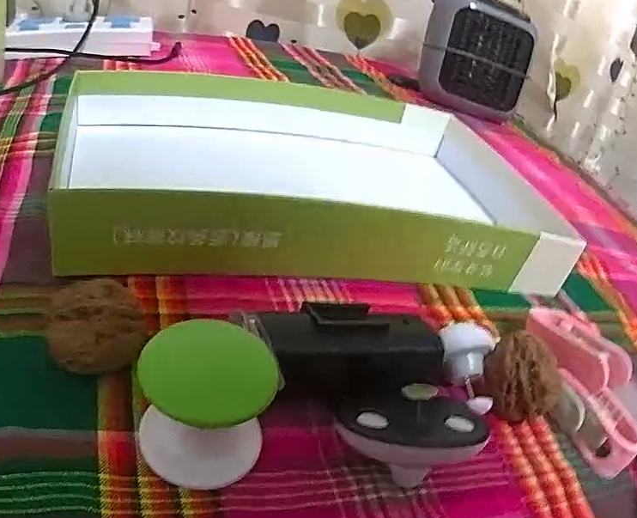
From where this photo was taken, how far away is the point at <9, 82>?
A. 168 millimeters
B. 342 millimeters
B

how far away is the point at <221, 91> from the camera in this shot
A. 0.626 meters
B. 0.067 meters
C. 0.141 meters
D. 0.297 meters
D

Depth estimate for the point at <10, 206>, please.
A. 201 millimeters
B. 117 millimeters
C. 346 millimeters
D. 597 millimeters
A

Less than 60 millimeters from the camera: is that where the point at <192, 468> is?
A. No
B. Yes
A

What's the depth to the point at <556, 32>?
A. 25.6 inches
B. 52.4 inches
A

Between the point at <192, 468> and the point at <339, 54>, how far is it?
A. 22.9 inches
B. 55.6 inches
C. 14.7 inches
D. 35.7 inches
A

